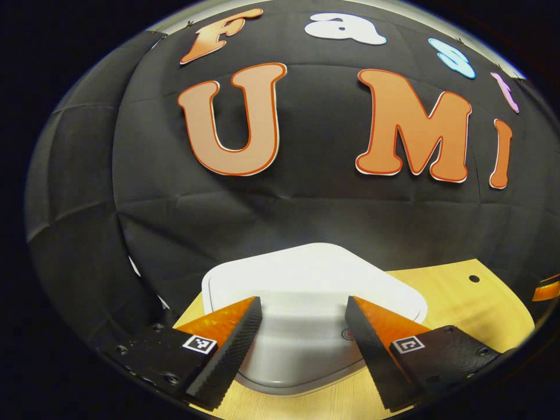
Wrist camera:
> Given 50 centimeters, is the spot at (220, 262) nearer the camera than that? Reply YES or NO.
NO
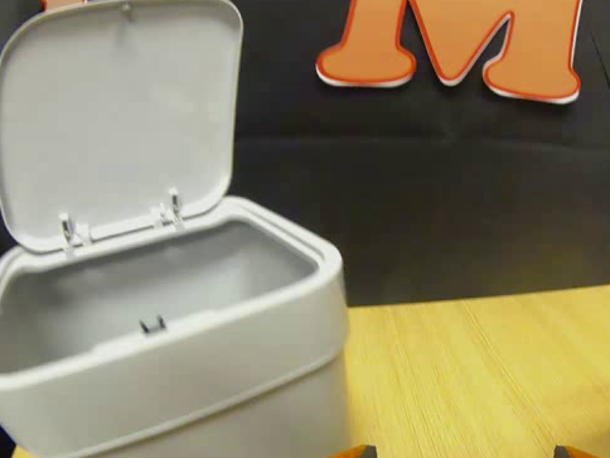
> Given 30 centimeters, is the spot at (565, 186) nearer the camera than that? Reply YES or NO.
NO
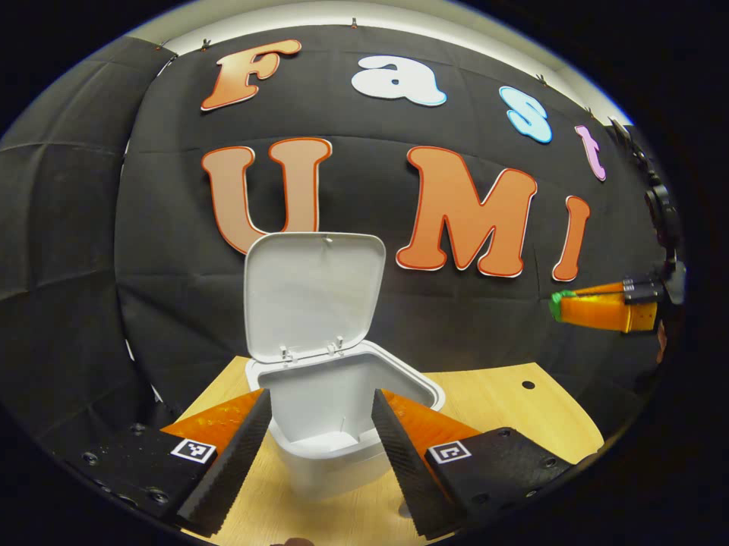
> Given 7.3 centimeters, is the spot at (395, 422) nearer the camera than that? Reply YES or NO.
NO
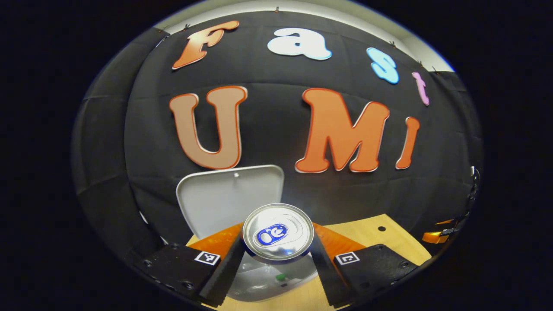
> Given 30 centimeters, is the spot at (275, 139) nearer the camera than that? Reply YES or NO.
NO
